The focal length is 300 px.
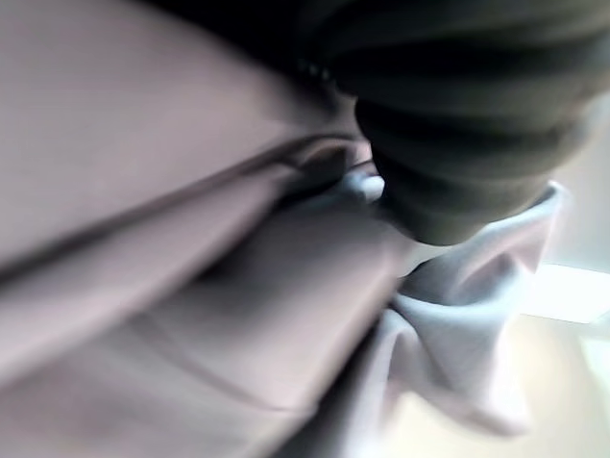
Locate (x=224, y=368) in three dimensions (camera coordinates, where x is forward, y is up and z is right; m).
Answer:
(0.074, -0.035, -0.020)

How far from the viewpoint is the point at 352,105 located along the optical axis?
0.091m

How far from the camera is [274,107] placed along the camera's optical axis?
73 mm

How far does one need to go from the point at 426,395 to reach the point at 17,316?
0.361ft

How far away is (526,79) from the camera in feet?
0.163

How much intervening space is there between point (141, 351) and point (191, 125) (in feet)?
0.179

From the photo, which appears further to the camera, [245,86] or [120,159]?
[120,159]

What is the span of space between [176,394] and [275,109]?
0.257 ft

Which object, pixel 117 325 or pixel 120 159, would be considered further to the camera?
pixel 120 159

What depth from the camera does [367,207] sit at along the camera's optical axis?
0.090 m

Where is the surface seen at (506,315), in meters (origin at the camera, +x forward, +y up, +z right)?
(0.086, -0.025, 0.059)

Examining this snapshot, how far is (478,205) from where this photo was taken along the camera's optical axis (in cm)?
7.4

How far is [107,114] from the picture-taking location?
8.6cm

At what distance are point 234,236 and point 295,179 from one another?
0.082 feet

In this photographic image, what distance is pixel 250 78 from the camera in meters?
0.068

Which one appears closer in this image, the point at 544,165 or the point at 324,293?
the point at 544,165

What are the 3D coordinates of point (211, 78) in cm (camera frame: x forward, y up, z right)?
(6.8, 3.3, -2.0)

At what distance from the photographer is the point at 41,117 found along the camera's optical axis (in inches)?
3.09

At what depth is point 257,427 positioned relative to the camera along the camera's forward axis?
0.272ft

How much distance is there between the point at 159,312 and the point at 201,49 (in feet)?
0.184

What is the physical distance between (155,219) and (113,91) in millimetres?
48
